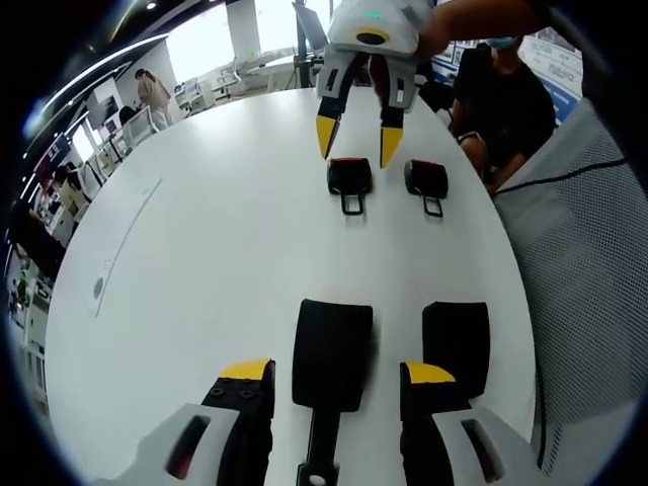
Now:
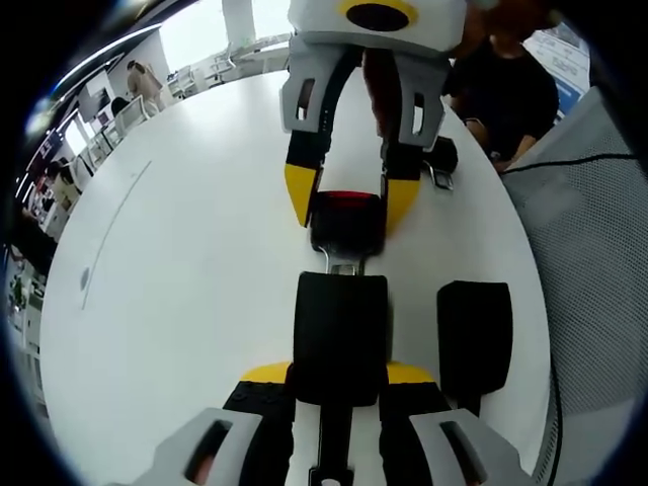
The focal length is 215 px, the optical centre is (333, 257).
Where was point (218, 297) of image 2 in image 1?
[224, 308]
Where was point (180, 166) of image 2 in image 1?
[189, 182]
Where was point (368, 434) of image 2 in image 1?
[353, 437]
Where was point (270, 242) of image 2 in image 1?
[272, 261]
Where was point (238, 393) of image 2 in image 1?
on the gripper
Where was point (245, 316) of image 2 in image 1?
[248, 326]
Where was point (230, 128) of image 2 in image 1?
[237, 146]
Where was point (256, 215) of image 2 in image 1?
[260, 235]
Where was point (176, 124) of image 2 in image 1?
[185, 137]
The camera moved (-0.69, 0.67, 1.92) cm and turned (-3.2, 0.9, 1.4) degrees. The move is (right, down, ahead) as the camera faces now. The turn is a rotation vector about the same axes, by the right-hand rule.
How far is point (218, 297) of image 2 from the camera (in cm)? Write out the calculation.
Match in image 1: (224, 308)
Lens distortion: too large to triangulate
Depth ≈ 14.2 cm
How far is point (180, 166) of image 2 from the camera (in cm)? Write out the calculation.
Match in image 1: (189, 182)
Lens distortion: too large to triangulate
Depth ≈ 21.8 cm
